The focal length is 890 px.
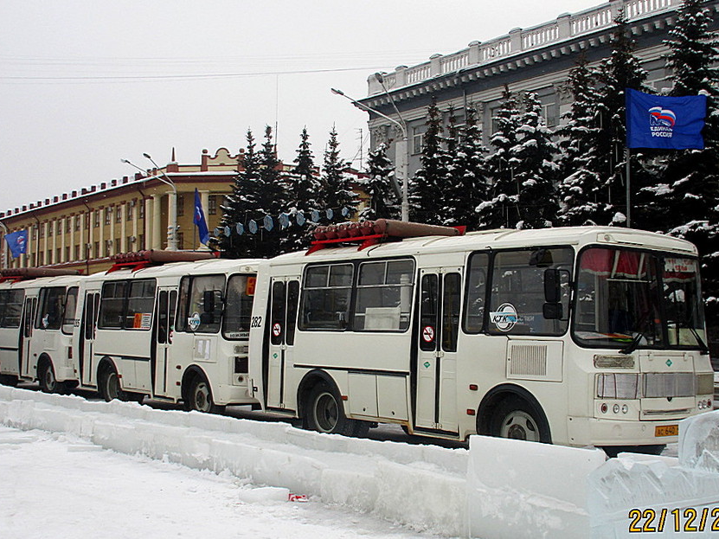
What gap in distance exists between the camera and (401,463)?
368 inches

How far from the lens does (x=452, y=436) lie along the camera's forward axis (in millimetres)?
11845

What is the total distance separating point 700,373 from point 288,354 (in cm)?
679

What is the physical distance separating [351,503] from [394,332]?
4.90 m

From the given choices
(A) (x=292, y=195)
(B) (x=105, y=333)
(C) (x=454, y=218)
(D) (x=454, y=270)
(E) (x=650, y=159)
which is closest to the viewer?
(D) (x=454, y=270)

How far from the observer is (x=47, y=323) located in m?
23.7

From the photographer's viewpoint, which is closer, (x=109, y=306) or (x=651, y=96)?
(x=109, y=306)

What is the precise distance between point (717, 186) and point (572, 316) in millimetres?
21879

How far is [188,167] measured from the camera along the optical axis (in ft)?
250

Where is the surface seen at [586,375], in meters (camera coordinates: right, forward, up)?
(2.56, 10.13, -1.20)

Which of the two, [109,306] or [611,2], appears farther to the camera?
[611,2]

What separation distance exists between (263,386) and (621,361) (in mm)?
7166

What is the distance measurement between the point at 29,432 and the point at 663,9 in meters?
36.6

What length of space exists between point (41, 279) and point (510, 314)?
17690 mm

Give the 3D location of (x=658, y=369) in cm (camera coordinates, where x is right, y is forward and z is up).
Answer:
(349, 1048, -117)

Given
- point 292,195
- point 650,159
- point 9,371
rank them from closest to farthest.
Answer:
1. point 9,371
2. point 650,159
3. point 292,195

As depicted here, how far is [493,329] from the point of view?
11432 millimetres

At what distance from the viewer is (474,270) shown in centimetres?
1194

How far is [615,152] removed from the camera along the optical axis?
3183 centimetres

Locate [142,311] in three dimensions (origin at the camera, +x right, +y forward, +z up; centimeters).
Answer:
(-473, 1935, -90)

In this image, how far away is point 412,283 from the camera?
12.9 meters

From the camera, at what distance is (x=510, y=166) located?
35304mm

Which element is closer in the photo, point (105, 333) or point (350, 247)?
point (350, 247)
